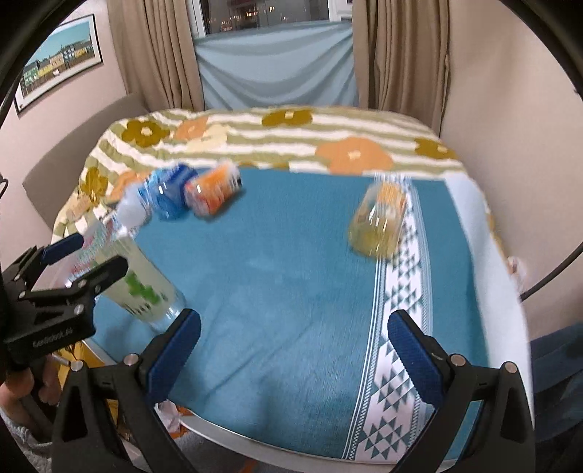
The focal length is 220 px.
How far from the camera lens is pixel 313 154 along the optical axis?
754 millimetres

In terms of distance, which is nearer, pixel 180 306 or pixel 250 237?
pixel 180 306

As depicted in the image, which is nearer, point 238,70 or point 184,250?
point 184,250

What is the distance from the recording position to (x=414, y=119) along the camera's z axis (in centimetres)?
98.2

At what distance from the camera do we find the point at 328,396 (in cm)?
17.0

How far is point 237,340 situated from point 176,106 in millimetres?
1699

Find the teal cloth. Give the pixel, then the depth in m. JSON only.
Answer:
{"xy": [292, 273], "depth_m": 0.256}

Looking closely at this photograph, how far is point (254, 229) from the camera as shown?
0.303m

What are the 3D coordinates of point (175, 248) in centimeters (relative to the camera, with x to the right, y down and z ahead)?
(-17.0, 0.0, 29.7)

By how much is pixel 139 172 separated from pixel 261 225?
0.958m

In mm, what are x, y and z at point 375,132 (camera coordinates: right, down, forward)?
(361, -499, 827)

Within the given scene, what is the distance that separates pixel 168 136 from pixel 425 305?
4.580 feet

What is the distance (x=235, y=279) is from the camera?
10.15 inches

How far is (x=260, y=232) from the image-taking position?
0.300 m

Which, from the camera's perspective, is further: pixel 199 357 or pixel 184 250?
pixel 184 250

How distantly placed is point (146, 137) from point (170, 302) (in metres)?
1.222

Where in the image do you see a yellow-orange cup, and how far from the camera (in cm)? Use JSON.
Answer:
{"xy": [381, 224], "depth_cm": 22.1}

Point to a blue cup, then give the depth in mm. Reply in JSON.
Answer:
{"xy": [168, 195], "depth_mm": 303}

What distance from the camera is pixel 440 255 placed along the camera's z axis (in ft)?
0.807

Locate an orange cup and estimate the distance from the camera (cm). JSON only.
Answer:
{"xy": [213, 193], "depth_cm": 30.1}

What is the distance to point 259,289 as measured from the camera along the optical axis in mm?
247
